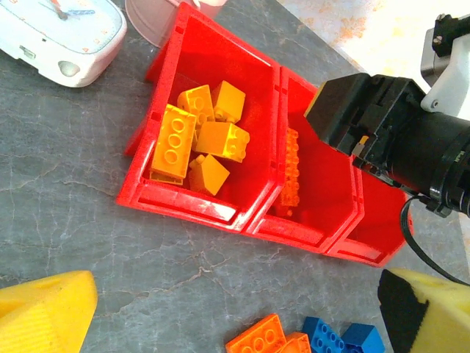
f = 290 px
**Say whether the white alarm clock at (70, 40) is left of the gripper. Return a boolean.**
true

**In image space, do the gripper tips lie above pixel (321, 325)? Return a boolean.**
true

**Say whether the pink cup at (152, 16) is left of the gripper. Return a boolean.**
true

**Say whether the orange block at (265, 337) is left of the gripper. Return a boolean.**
false

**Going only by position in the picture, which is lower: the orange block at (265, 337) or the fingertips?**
the orange block at (265, 337)

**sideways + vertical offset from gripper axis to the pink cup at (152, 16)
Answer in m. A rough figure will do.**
left by 0.09 meters, up by 0.09 meters

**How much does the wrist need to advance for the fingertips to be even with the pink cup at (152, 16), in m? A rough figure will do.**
0.26 meters

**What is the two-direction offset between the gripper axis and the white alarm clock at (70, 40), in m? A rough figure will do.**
left by 0.14 meters, up by 0.07 meters

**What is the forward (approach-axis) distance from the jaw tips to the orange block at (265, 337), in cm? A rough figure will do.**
12 centimeters

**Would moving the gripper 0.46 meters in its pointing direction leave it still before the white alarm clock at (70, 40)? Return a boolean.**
false

